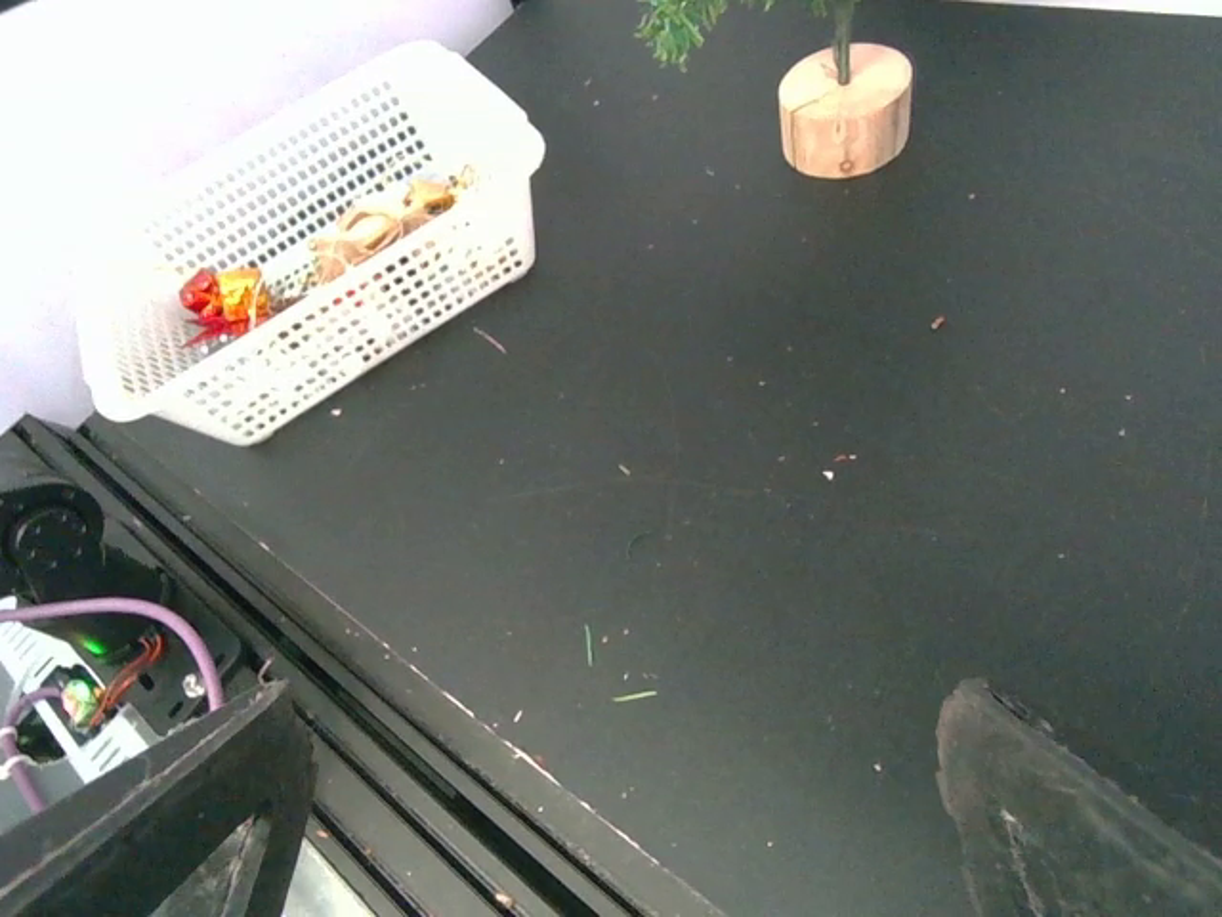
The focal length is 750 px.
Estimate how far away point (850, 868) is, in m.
0.327
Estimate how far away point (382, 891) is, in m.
0.375
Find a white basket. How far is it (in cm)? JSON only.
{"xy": [417, 109], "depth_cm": 65.7}
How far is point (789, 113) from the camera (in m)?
0.551
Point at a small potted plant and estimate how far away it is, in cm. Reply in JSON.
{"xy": [846, 96], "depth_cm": 53.5}
